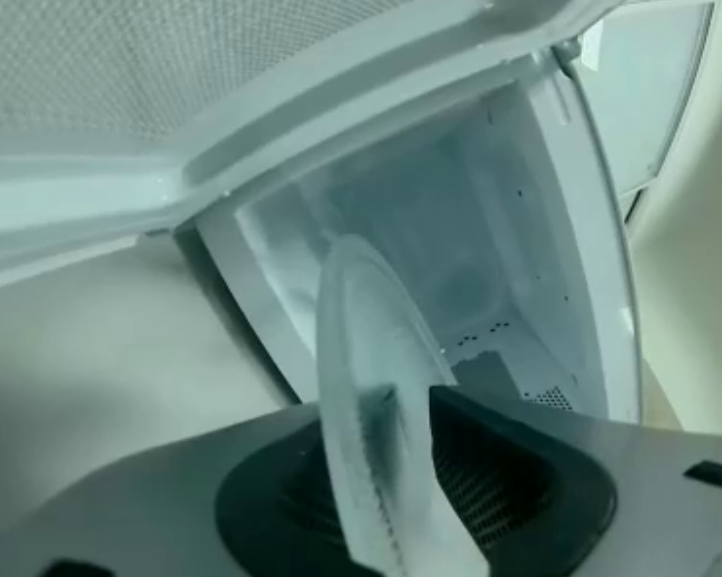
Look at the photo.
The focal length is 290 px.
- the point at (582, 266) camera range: 148mm
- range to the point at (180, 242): 177mm
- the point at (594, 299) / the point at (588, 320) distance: 23mm
